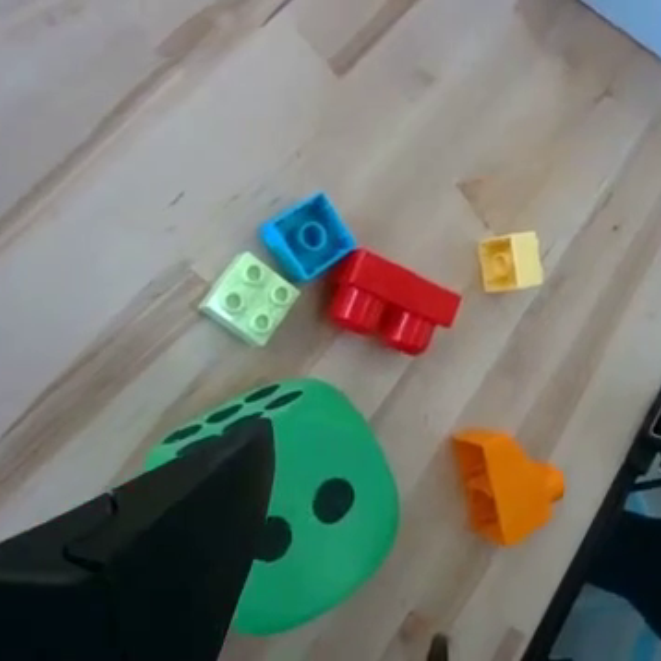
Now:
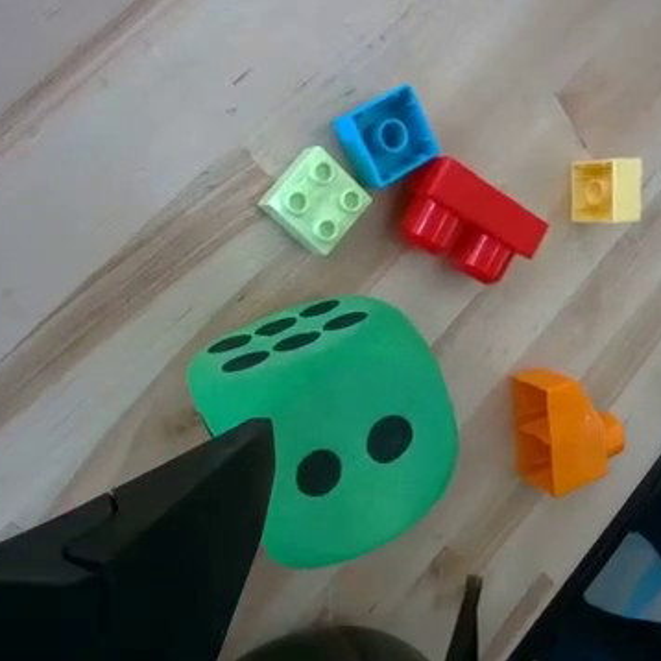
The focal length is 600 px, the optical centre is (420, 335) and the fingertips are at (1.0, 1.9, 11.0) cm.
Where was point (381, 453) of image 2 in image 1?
[327, 514]
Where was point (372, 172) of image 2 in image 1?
[297, 269]
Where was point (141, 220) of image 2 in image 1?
[93, 333]
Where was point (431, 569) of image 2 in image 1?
[399, 636]
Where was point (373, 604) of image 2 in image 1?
out of view
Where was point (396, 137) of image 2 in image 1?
[315, 237]
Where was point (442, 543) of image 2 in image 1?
[406, 608]
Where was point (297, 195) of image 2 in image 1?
[232, 295]
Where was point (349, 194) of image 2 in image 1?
[279, 290]
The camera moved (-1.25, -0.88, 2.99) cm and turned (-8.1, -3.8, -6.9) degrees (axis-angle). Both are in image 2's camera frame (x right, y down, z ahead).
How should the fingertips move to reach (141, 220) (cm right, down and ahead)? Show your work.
In image 1: (93, 333)
Lens distortion: small
Without the rotation = (93, 333) rotated by (8.1, 3.8, 6.9) degrees = (146, 213)
Parallax in y = 213 − 220 = -7 px, too small to triangulate
Estimated depth ≈ 23.0 cm
Right of the camera = (x − centre x) × depth ÷ focal length = (141 − 420) × 23.0 ÷ 600 = -10.7 cm
Down from the camera = (y − centre y) × depth ÷ focal length = (220 − 335) × 23.0 ÷ 600 = -4.4 cm
From the fingertips = (right, down, depth) − fingertips = (-10.7, -4.4, 23.0) − (1.0, 1.9, 11.0) = (-11.7, -6.3, 12.0) cm
Between the fingers? no
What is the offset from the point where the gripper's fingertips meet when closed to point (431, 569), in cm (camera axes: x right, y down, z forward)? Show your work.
In image 1: (399, 636)
Lens distortion: small
Without the rotation = (399, 636) rotated by (8.1, 3.8, 6.9) degrees = (410, 534)
Parallax in y = 534 − 569 = -35 px
Pixels from centre = 534 − 335 = 199 px
Depth = (focal length × move down − pixels from centre × move ahead) ÷ parallax = (600 × (-0.88) − 199 × 2.99) ÷ (-35) = (-528 − 595.01) ÷ (-35) = -1123.01 ÷ (-35) = 32.1 cm
Right of the camera = (x − centre x) × depth ÷ focal length = (431 − 420) × 32.1 ÷ 600 = 0.6 cm
Down from the camera = (y − centre y) × depth ÷ focal length = (569 − 335) × 32.1 ÷ 600 = 12.5 cm
From the fingertips = (right, down, depth) − fingertips = (0.6, 12.5, 32.1) − (1.0, 1.9, 11.0) = (-0.4, 10.6, 21.1) cm
Between the fingers? no
